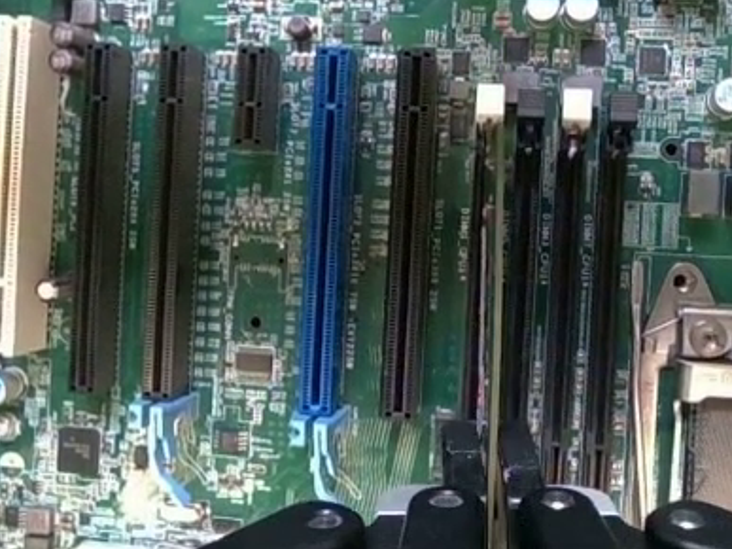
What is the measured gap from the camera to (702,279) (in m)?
0.17

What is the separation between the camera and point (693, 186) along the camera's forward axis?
0.17 m

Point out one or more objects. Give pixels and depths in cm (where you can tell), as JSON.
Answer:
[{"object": "white latch", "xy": [490, 108], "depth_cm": 17.0}, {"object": "ram", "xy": [498, 337]}]

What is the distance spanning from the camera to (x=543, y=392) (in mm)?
182

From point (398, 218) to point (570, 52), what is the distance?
60 millimetres

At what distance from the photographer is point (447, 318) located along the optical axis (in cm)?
18.7

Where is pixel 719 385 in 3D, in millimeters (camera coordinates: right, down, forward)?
(82, 26, 168)

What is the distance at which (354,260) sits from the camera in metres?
0.19

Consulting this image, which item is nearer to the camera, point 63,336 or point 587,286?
point 587,286

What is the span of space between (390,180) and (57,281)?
3.52 inches

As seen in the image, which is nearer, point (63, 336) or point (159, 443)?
point (159, 443)

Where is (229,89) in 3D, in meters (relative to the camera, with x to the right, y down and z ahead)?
(-0.035, -0.048, 0.196)

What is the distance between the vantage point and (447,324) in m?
0.19

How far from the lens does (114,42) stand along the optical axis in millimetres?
190

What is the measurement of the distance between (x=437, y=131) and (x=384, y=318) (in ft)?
0.16

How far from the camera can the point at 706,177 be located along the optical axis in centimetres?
16.9

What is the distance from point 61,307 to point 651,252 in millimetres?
155

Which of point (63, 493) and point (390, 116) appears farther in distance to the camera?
point (63, 493)
